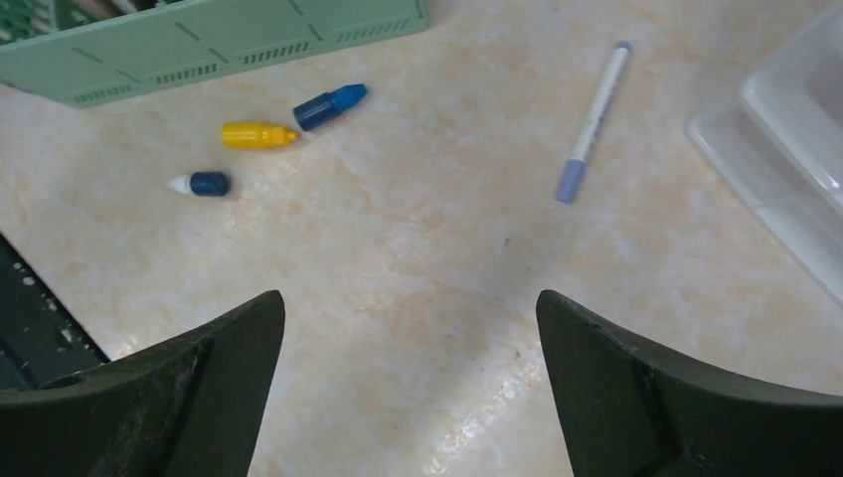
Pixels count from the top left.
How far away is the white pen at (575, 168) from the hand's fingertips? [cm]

Around 21.0 cm to the white pen.

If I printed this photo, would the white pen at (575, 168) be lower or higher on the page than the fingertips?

In the photo, the white pen at (575, 168) appears higher than the fingertips.

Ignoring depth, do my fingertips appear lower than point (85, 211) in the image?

Yes.

